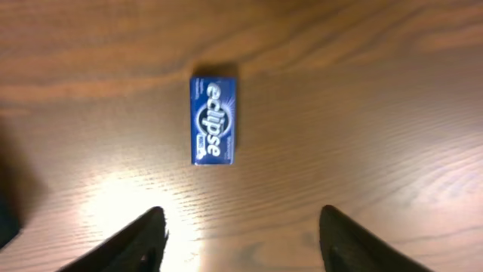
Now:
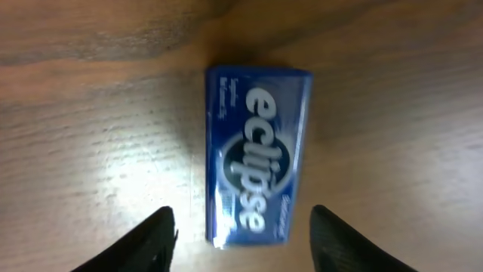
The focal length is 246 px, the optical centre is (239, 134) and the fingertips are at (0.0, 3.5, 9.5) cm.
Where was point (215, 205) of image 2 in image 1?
[195, 142]
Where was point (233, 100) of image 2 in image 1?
[201, 91]
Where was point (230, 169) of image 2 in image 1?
[201, 123]
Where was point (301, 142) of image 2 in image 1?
[233, 110]
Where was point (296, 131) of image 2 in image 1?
[230, 104]
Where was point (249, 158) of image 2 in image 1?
[210, 117]
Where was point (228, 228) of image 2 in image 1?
[202, 155]
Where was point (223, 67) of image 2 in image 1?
[197, 77]
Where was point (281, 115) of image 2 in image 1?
[222, 97]
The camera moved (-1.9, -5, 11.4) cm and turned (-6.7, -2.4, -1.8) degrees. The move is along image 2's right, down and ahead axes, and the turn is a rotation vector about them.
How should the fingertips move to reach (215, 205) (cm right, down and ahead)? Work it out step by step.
Same point in image 1: (195, 142)
Lens distortion: small
With the camera's turn undone = (195, 142) rotated by (6.7, 2.4, 1.8) degrees = (206, 112)
Parallax in y = 112 - 205 = -93 px
Pixels from centre = 112 - 134 = -22 px
Depth = (focal length * move down - pixels from centre * move ahead) / parallax = (246 * (-5) - (-22) * 11.4) / (-93) = (-1230 - (-250.8)) / (-93) = -979.2 / (-93) = 10.5 cm
Right of the camera = (x - centre x) * depth / focal length = (215 - 239) * 10.5 / 246 = -1.0 cm
Down from the camera = (y - centre y) * depth / focal length = (205 - 134) * 10.5 / 246 = 3.0 cm
Offset = (right, down, depth) - fingertips = (-1.0, 3.0, 10.5) - (0.0, 3.5, 9.5) = (-1.0, -0.5, 1.0) cm
Between the fingers? maybe
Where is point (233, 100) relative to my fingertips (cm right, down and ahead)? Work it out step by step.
Same point in image 1: (201, 91)
Lens distortion: small
With the camera's turn undone = (201, 91) rotated by (6.7, 2.4, 1.8) degrees = (212, 60)
Parallax in y = 60 - 100 = -40 px
Pixels from centre = 60 - 134 = -74 px
Depth = (focal length * move down - pixels from centre * move ahead) / parallax = (246 * (-5) - (-74) * 11.4) / (-40) = (-1230 - (-843.6)) / (-40) = -386.4 / (-40) = 9.7 cm
Right of the camera = (x - centre x) * depth / focal length = (233 - 239) * 9.7 / 246 = -0.2 cm
Down from the camera = (y - centre y) * depth / focal length = (100 - 134) * 9.7 / 246 = -1.3 cm
Offset = (right, down, depth) - fingertips = (-0.2, -1.3, 9.7) - (0.0, 3.5, 9.5) = (-0.2, -4.8, 0.2) cm
Between the fingers? no
